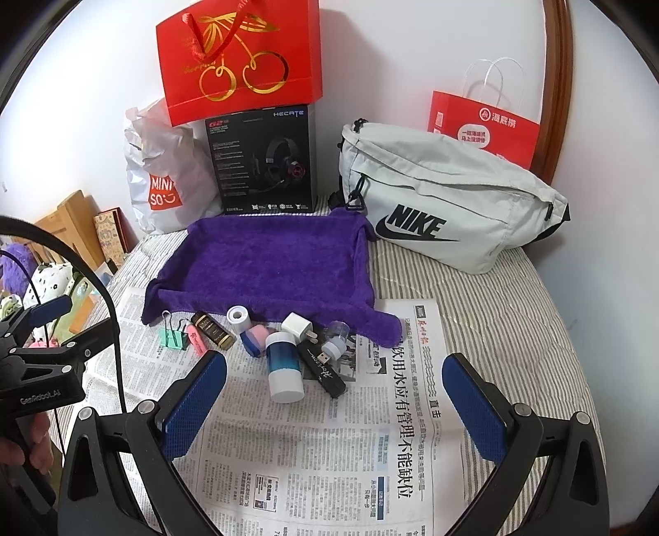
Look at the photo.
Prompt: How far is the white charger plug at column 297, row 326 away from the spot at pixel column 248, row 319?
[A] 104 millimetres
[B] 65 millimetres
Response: B

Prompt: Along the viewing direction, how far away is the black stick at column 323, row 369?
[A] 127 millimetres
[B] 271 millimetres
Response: B

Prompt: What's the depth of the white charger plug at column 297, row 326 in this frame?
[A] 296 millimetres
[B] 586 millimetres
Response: A

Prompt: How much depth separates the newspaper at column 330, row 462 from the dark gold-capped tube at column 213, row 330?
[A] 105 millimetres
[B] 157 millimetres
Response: A

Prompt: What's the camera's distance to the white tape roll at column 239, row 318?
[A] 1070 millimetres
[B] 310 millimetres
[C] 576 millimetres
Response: B

